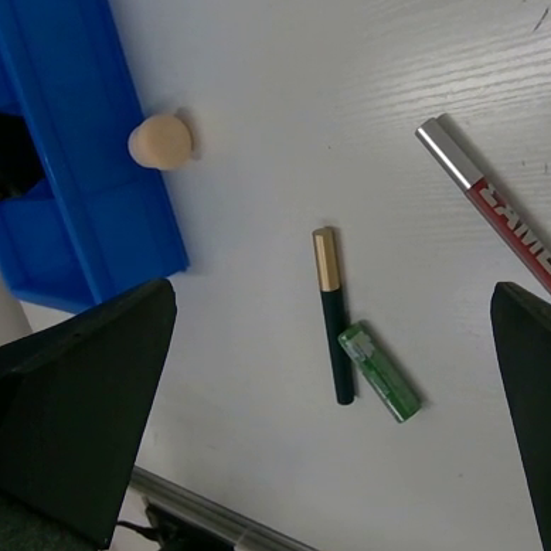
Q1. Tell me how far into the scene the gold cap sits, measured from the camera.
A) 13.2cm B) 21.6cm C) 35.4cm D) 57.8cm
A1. C

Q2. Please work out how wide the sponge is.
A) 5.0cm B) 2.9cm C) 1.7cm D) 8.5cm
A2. A

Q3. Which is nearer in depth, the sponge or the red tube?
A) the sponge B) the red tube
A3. B

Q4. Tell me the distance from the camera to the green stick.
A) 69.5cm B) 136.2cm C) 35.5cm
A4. C

